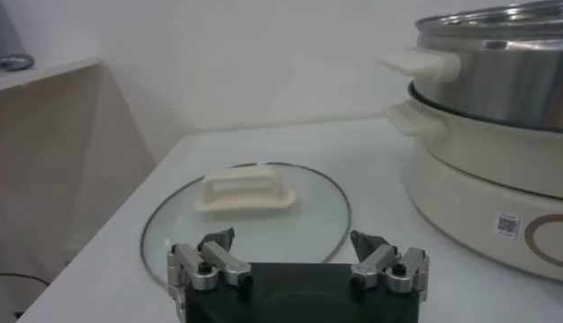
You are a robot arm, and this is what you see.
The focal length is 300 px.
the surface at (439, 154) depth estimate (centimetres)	30.0
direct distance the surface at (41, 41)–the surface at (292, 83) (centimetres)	57.3
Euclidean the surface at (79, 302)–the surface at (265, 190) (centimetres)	24.4
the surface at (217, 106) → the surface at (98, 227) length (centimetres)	57.3
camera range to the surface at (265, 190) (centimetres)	39.6
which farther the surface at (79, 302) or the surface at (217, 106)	surface at (217, 106)
